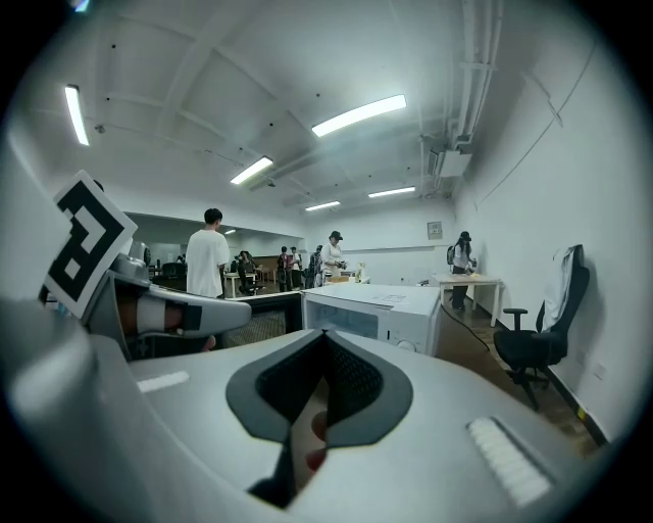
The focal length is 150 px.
the spot at pixel <415, 230> or the spot at pixel <319, 168> in front: the spot at pixel <319, 168>
the spot at pixel <441, 233> / the spot at pixel <408, 156> distance: 2.43 meters
farther from viewpoint the spot at pixel <251, 130> vs the spot at pixel <287, 201>: the spot at pixel <287, 201>
depth to the spot at pixel <441, 233>: 3.97 meters
distance from the spot at pixel <379, 225> to the spot at pixel <251, 130>: 4.34 meters
farthest of the spot at pixel <408, 156> and the spot at pixel <379, 225>: the spot at pixel <379, 225>
real distance the spot at pixel <287, 201> to the spot at pixel <415, 230>: 4.45 meters
